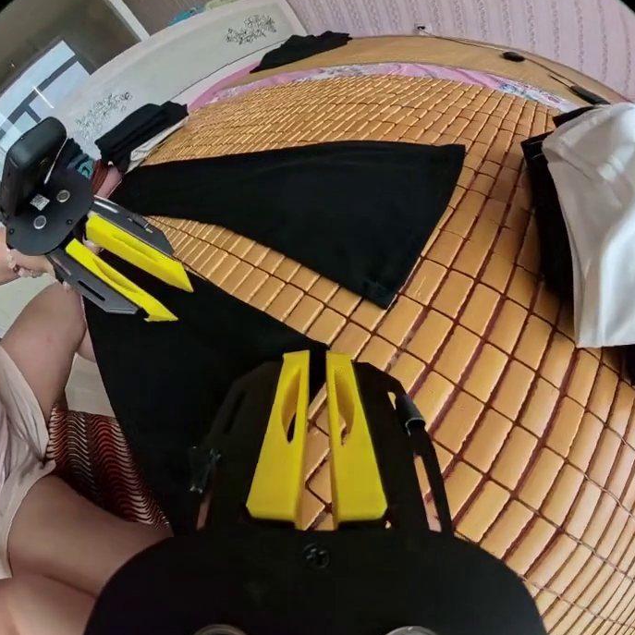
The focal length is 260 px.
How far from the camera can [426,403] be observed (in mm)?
150

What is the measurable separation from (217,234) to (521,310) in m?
0.324

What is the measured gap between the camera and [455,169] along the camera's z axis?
242 mm

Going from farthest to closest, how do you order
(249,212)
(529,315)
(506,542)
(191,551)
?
(249,212) > (529,315) > (506,542) > (191,551)

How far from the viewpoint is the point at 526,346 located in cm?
14.3

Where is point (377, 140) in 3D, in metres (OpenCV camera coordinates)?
(0.081, -0.246, 0.311)

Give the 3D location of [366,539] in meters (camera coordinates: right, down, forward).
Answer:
(0.010, 0.046, 0.041)

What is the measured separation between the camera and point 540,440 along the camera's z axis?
4.46 inches

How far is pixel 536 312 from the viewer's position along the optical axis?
0.150 meters

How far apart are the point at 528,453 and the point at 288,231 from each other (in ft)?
0.899

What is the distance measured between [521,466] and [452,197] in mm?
238

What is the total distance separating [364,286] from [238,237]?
166mm

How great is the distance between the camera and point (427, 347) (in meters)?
0.166

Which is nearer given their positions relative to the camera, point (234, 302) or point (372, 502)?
point (372, 502)

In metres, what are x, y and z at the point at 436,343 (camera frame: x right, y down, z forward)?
(0.081, 0.016, 0.165)

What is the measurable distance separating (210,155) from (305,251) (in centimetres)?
43.6

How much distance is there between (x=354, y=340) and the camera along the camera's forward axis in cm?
18.4

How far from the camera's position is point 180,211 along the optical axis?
1.247 feet

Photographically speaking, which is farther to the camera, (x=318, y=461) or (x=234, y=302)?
(x=234, y=302)

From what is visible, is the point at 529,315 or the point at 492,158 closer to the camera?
the point at 529,315

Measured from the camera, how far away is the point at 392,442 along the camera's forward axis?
71 mm

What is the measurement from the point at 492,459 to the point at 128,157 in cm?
111.7

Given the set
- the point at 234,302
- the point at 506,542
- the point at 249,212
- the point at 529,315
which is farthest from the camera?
the point at 249,212
